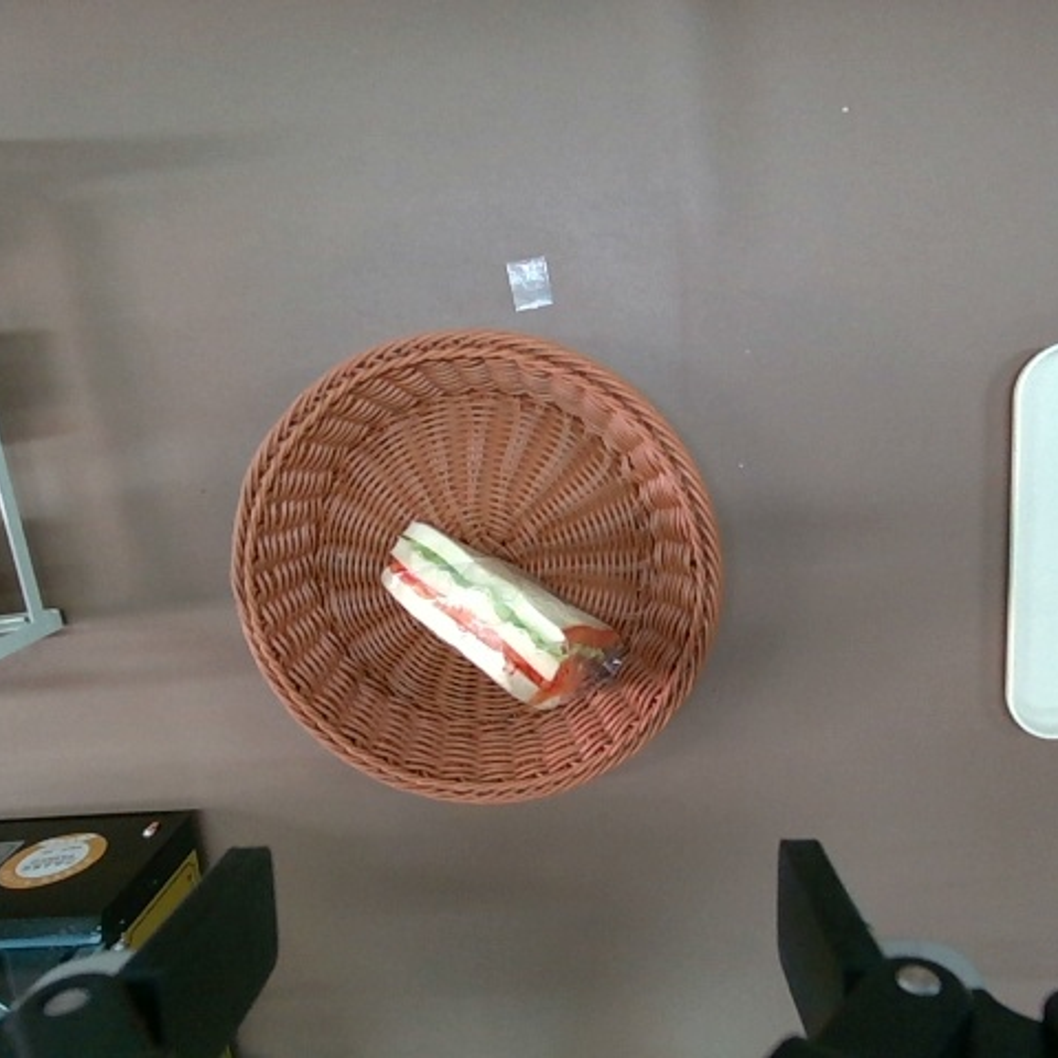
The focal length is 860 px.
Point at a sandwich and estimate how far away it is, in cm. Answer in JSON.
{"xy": [501, 618], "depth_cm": 47.3}
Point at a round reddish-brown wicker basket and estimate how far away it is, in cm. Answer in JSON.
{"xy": [314, 486], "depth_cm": 53.8}
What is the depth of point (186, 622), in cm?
58.2
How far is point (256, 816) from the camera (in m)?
0.610
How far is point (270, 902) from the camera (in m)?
0.146
